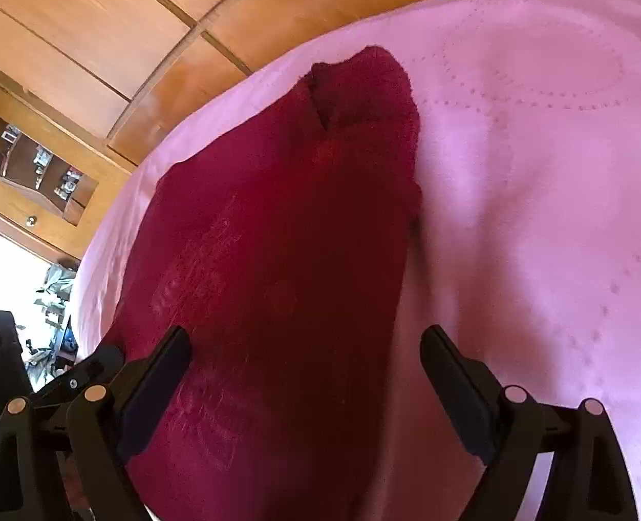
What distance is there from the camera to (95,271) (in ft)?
1.954

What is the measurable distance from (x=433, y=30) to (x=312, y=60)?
17.1 centimetres

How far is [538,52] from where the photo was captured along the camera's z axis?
149mm

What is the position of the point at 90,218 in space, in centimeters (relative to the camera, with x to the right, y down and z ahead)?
(-178.4, -30.8, 196.8)

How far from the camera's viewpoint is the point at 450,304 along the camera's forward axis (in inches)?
5.15

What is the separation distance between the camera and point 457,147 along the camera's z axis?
0.162m

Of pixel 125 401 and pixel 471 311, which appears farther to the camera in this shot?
pixel 471 311

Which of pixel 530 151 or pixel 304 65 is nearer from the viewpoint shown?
pixel 530 151

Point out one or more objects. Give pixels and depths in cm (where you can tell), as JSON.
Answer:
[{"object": "pink cover", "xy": [560, 190], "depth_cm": 11.4}, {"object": "glass door", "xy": [27, 169]}]

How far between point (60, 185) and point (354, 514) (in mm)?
3708

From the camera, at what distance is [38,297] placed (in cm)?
143.8

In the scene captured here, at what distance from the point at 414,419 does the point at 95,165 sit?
284.3 cm

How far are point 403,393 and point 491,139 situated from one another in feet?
0.461

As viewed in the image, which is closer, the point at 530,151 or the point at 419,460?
the point at 419,460

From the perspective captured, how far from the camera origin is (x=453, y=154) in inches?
6.34

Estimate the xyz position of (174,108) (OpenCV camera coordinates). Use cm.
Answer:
(-39.1, -40.6, 71.4)

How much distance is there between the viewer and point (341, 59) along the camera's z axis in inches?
11.95

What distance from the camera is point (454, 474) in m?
0.095
